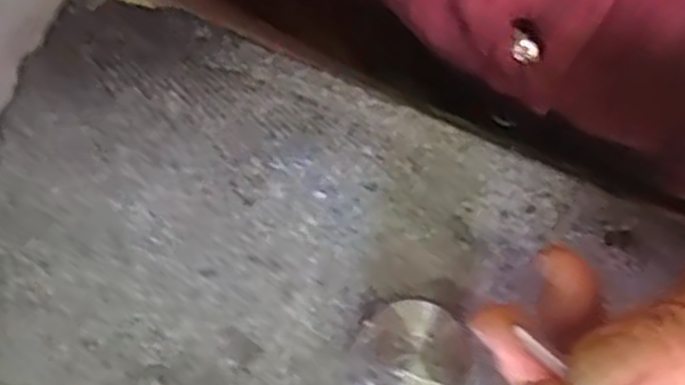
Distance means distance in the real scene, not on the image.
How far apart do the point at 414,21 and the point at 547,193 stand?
7.7 cm

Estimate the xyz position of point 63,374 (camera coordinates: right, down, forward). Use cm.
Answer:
(-9.2, 6.0, 27.2)

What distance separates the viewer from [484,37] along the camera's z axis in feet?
0.950

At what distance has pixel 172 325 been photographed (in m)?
0.279

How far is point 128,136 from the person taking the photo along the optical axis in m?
0.301

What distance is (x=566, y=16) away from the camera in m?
0.262

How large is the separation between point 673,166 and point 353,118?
0.374 feet

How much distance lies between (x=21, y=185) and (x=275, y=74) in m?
0.100

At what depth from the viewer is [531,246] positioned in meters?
0.295

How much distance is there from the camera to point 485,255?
0.293 meters

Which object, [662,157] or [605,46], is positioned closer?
[605,46]

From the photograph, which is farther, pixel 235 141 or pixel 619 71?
pixel 235 141

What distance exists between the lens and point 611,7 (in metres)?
0.253

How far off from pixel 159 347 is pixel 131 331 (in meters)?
0.011

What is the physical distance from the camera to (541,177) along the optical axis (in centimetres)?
30.5

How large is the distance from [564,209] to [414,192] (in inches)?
2.05

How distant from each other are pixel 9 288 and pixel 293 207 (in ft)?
0.332

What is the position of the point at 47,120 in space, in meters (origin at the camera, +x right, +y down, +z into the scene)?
(-0.107, -0.026, 0.301)

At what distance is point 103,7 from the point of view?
0.320m

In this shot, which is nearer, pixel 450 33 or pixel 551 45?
pixel 551 45

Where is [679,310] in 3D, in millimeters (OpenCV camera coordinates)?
(82, 29, 209)
